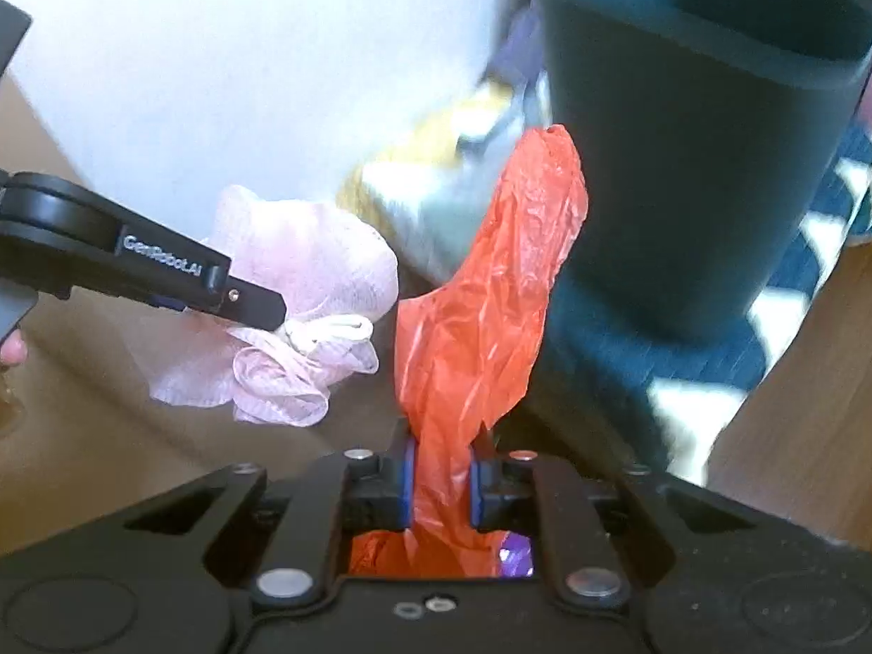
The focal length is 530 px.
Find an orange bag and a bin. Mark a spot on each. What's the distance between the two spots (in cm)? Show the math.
Orange bag: at (489, 310), depth ≈ 12.7 cm
Bin: at (700, 148), depth ≈ 25.5 cm
Gap in the image plane ≈ 15.8 cm
Depth gap = 25.5 - 12.7 = 12.8 cm
Distance = √(gap in the image plane² + depth gap²) = √(15.8² + 12.8²) = 20.3 cm
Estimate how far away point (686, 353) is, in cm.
41.8
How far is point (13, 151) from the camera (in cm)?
25.6
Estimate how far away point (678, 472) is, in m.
0.40
